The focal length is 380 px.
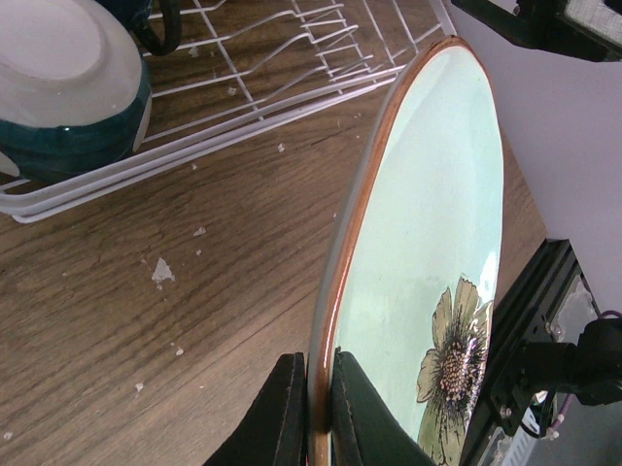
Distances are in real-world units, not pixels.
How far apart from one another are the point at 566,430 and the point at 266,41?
665 mm

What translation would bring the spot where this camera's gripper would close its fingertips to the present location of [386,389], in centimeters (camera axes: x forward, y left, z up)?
(4.9, -2.7, -2.4)

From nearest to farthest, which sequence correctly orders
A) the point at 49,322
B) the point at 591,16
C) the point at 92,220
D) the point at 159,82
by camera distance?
the point at 591,16
the point at 49,322
the point at 92,220
the point at 159,82

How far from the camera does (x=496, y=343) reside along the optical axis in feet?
1.658

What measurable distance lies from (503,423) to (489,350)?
0.086 metres

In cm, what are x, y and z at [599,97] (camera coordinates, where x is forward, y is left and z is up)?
(58.7, -44.3, 21.7)

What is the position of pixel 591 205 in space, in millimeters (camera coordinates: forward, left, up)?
(660, -484, 54)

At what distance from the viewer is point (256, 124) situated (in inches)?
13.73

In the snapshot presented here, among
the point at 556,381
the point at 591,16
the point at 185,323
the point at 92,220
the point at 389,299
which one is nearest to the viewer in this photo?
the point at 389,299

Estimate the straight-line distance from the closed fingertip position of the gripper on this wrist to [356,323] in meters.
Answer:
0.028

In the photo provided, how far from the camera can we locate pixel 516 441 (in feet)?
1.576

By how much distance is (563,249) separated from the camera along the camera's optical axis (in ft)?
2.250

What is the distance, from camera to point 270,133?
0.357 meters

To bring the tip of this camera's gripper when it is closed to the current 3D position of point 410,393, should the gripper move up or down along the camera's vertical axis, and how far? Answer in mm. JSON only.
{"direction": "down", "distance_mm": 34}

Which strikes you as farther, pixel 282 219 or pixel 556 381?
pixel 556 381

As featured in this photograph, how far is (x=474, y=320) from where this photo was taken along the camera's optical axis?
0.693 feet

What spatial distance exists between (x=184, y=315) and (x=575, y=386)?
1.469 ft

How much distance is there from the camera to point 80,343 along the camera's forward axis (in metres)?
0.236

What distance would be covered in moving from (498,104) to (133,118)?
65.8 centimetres

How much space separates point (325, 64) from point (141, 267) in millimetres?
293

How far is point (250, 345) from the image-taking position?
302mm

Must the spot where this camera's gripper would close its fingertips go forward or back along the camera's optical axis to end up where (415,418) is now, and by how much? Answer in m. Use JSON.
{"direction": "forward", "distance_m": 0.078}

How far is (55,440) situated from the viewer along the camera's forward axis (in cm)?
21.9

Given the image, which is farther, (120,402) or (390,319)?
(120,402)

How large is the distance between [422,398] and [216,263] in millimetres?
186

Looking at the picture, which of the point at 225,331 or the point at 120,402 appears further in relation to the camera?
the point at 225,331

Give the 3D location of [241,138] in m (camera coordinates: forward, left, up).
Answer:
(0.337, 0.065, 0.087)
